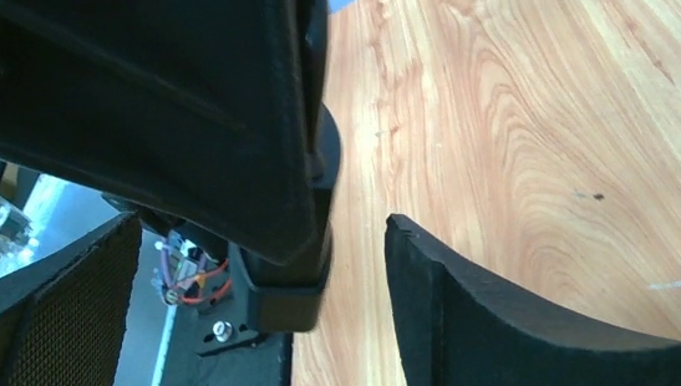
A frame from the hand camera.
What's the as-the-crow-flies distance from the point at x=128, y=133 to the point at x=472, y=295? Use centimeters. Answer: Approx. 6.6 centimeters.
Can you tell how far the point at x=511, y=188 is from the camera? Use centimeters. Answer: Approx. 32.1 centimeters.
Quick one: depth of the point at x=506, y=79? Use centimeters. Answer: Approx. 37.0 centimeters.
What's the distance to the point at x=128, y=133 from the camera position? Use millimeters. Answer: Approx. 94 millimeters.
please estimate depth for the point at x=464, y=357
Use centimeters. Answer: Approx. 8.9 centimeters.
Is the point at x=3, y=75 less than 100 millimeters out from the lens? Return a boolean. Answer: True
